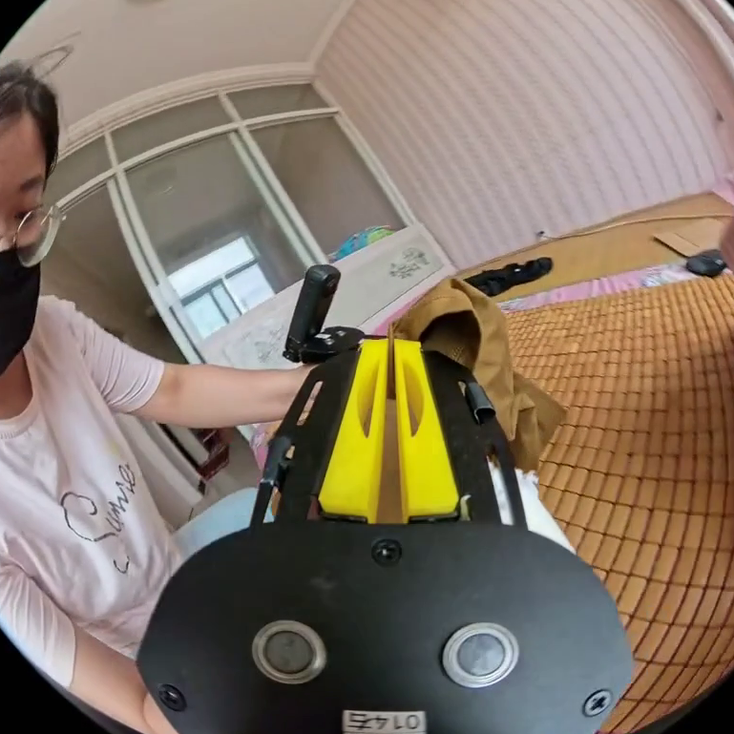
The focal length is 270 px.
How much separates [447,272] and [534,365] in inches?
64.41

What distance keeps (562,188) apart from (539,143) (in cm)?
30.1

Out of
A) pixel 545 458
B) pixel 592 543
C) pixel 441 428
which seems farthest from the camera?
pixel 545 458

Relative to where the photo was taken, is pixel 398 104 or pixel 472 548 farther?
pixel 398 104

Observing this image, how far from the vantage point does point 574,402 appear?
40.1 cm

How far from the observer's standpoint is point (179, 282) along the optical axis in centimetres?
139.4

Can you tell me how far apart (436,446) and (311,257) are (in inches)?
72.22

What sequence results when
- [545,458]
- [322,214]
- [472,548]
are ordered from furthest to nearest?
[322,214] > [545,458] > [472,548]

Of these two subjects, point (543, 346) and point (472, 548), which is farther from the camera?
point (543, 346)

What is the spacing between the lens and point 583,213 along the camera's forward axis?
42.31 inches

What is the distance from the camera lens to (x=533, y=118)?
2.920ft

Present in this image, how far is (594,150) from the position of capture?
30.79 inches

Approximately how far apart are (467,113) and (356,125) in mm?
1008

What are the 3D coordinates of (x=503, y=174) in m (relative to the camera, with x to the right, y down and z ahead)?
(0.848, -1.200, 1.262)

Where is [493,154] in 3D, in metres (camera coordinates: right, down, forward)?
(0.776, -1.312, 1.207)

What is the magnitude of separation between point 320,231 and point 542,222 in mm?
1557

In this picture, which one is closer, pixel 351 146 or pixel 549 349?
pixel 549 349

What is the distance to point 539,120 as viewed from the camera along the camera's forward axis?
2.868 feet

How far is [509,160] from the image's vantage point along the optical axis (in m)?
1.176

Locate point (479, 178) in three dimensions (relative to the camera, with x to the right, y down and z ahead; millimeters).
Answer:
(733, -1233, 1389)

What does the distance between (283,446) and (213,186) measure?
83.01 inches

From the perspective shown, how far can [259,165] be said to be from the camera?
4.904 feet

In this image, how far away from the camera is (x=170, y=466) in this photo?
6.622 feet
